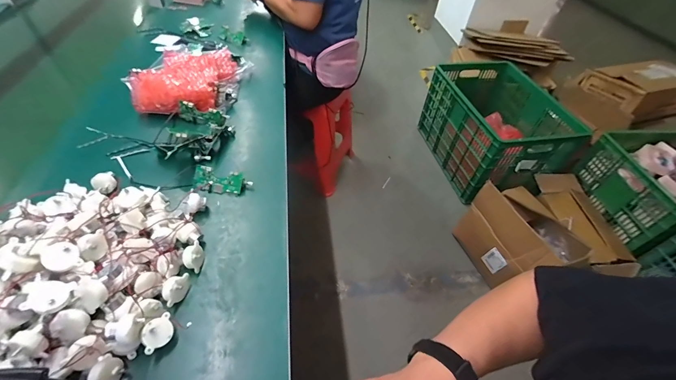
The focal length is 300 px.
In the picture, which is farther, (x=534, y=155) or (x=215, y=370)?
(x=534, y=155)

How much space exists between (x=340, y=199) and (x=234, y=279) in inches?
41.69

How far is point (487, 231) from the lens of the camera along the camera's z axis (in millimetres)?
1168

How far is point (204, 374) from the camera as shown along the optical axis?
1.174 feet

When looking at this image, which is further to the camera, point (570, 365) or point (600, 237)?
point (600, 237)

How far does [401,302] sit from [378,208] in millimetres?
440

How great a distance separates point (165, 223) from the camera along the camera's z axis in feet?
1.51

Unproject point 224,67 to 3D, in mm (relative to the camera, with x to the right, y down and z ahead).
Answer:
(-274, -294, 725)

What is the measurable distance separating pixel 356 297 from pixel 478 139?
86.8 cm

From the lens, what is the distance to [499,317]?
0.35m

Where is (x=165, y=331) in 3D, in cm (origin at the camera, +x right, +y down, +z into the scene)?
(-20.7, 16.9, 36.1)

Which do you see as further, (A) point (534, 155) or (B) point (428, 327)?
(A) point (534, 155)

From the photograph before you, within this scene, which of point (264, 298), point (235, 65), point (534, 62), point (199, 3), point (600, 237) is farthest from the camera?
point (534, 62)

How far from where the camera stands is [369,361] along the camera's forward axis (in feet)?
3.50

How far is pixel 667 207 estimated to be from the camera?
112.5 cm

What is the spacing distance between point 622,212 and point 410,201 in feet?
2.82

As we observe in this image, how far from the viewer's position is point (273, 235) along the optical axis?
49.0 cm

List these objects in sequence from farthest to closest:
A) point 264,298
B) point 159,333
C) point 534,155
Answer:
point 534,155 > point 264,298 > point 159,333

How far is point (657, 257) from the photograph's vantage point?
1104 mm

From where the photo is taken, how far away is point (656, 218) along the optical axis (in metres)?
1.14

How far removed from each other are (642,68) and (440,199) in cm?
129.4

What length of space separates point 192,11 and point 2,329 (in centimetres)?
105.7

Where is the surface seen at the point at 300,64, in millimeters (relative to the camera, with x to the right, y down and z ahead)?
(-133, -441, 1059)
